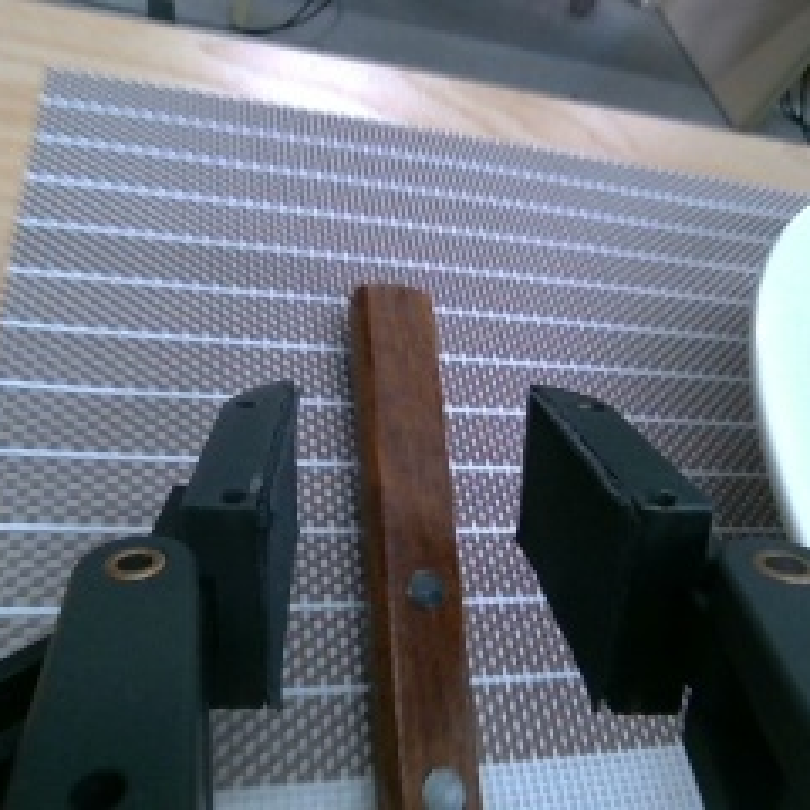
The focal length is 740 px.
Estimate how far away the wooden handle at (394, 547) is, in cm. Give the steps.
Actual size ≈ 1.3 cm
Opposite edges: (361, 550), (455, 544)
Apparent size = √((455 - 361)² + (550 - 544)²) = 94 px
Distance from the camera = focal length × actual size / apparent size = 740 × 1.3 / 94 = 10.2 cm
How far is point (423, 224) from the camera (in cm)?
17.3
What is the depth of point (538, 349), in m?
0.161
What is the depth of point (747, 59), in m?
1.674
